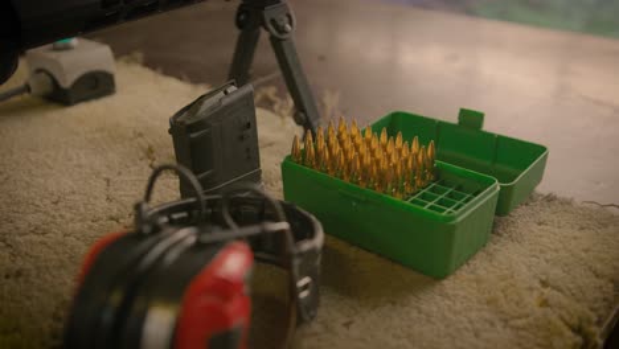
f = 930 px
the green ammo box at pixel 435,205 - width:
14 cm
